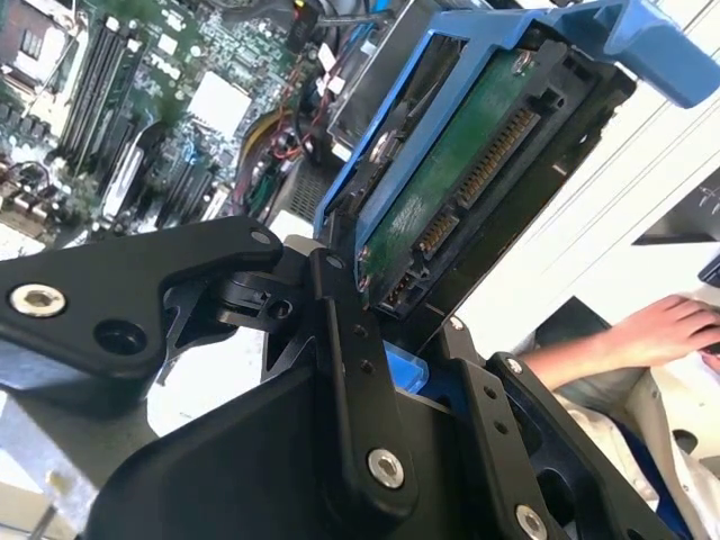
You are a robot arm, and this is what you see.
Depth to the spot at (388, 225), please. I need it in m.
0.123 meters
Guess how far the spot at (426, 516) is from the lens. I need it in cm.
6.7 centimeters
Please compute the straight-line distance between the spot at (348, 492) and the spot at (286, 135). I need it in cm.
37.5 centimeters
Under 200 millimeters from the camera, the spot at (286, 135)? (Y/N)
N
